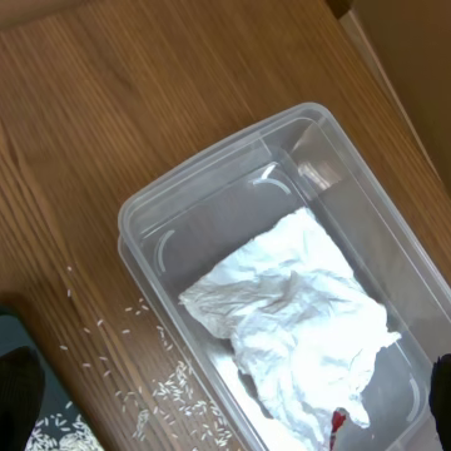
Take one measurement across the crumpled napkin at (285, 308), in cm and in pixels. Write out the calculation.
Physical span: about 18.8 cm
Edges: (238, 248), (369, 416)
Apparent span = sqrt((369 - 238)^2 + (416 - 248)^2) = 213 px
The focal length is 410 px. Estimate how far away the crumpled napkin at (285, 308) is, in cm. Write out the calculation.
Depth = focal length * physical span / apparent span = 410 * 18.8 / 213 = 36.2 cm
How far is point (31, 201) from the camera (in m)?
0.355
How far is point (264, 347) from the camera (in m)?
0.312
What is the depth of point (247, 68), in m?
0.436
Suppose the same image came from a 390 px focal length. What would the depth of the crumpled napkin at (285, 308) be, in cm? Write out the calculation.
Depth = focal length * physical span / apparent span = 390 * 18.8 / 213 = 34.4 cm
